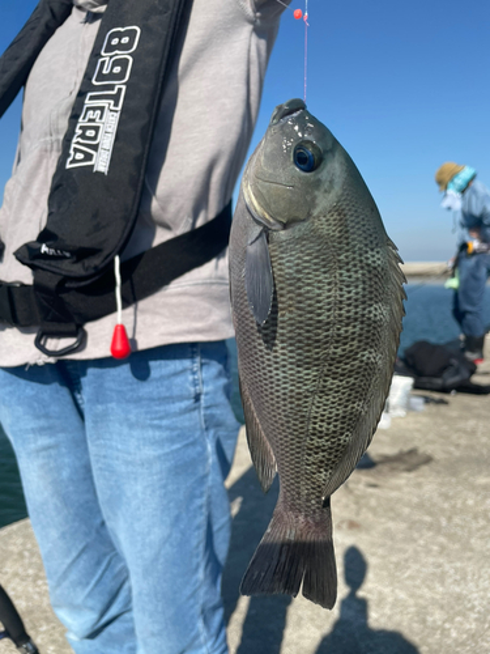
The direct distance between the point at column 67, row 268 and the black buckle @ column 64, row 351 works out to 85 mm.
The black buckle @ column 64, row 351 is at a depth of 682 mm.
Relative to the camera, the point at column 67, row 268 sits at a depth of 658 mm.
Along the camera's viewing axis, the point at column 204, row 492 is 718 mm out.
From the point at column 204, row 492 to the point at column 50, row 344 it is 225 mm.
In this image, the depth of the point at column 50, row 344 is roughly 695 mm.
